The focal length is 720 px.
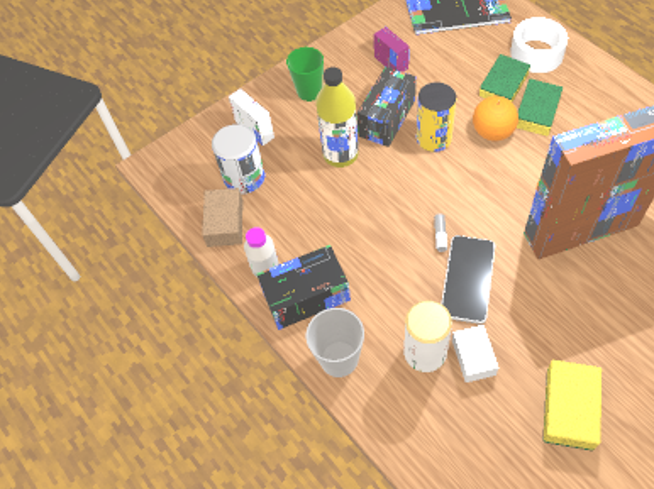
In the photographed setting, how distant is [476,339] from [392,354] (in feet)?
0.436

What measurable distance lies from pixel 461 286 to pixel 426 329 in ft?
0.590

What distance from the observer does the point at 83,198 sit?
97.64 inches

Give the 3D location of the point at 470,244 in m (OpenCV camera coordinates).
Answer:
(0.242, 0.000, 1.197)

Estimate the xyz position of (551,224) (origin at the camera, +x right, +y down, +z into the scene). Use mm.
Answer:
(346, -31, 1083)

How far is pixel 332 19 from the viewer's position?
283.1 cm

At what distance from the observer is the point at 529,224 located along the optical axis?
116.7 cm

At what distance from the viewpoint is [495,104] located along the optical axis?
125.8cm

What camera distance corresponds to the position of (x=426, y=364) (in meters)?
1.069

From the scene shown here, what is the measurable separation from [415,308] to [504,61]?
609 millimetres

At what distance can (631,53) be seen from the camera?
2631 millimetres

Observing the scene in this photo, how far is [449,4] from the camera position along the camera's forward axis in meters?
1.487

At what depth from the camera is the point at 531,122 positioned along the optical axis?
4.244 ft

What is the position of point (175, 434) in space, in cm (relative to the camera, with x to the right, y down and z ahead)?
(-41.0, 52.0, 205.3)

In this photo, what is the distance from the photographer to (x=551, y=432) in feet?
3.284
